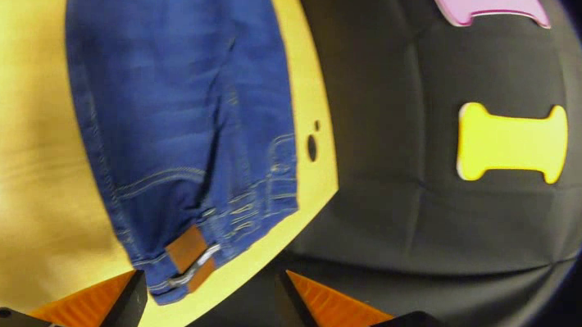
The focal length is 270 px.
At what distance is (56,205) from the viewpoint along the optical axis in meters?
0.115

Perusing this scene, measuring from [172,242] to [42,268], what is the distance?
10.9 centimetres

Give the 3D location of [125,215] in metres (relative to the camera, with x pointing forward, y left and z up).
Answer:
(0.158, 0.116, -0.045)

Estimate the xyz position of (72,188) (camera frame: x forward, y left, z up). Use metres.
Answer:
(0.126, 0.139, -0.021)

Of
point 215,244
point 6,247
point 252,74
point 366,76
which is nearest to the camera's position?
point 6,247

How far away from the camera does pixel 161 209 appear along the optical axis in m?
0.187

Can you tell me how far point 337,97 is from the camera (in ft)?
1.990

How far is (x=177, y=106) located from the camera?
0.204 metres

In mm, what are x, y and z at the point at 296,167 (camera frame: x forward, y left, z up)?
(425, -9, -8)

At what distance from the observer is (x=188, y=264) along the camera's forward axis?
0.201 meters

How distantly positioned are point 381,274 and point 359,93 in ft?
1.676

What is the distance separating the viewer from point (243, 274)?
0.990 ft

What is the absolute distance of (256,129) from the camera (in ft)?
1.042

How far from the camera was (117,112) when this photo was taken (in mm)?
157

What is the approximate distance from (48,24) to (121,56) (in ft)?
0.225

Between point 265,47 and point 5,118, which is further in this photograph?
point 265,47

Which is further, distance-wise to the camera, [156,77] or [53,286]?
[156,77]

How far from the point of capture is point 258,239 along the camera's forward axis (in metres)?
0.300

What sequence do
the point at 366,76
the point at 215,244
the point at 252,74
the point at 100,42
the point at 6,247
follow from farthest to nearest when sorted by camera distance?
the point at 366,76 → the point at 252,74 → the point at 215,244 → the point at 100,42 → the point at 6,247

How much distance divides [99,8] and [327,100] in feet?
1.779

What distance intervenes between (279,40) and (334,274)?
2.064ft

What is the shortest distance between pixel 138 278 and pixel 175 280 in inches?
3.21

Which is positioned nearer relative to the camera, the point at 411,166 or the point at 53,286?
the point at 53,286
